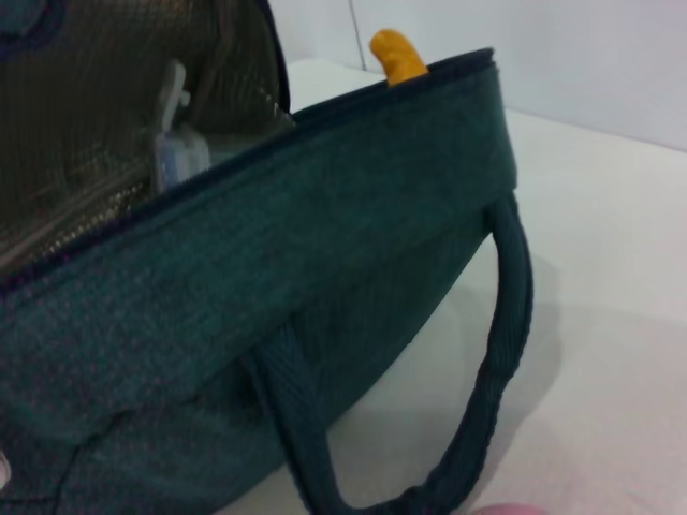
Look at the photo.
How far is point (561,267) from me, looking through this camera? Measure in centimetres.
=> 36.0 cm, roughly.
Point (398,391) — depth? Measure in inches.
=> It's about 12.5 in away.
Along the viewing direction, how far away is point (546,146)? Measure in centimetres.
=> Roughly 46.6 cm.
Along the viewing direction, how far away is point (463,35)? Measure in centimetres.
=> Its depth is about 51.4 cm.
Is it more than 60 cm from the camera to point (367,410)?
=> no
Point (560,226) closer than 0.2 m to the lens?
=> no
